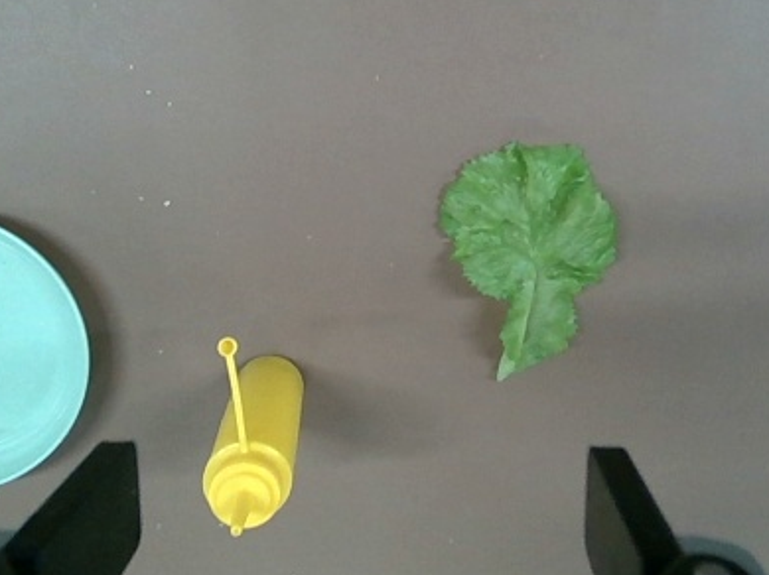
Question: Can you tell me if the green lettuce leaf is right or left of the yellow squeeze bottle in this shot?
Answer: right

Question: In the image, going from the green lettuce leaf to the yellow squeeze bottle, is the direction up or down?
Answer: down

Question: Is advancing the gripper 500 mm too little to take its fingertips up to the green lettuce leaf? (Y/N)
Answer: N

